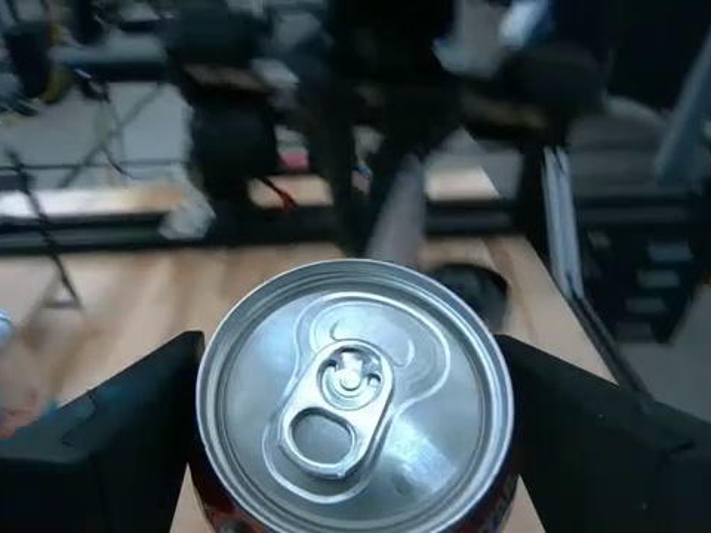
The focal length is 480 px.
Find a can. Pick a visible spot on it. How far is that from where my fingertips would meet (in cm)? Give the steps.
Where the fingertips would meet: at (348, 354), depth ≈ 11.0 cm
Can: at (356, 393), depth ≈ 8.2 cm
Ahead = object depth - fingertip depth = 8.2 - 11.0 = -2.8 cm
Right of the fingertips ≈ -0.1 cm
Down from the fingertips ≈ 0.2 cm
Total distance = √(ahead² + right² + down²) = √((-2.8)² + (-0.1)² + 0.2²) = 2.8 cm
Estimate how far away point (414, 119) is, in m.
0.199
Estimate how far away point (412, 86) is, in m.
0.199
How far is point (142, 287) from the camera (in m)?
0.547
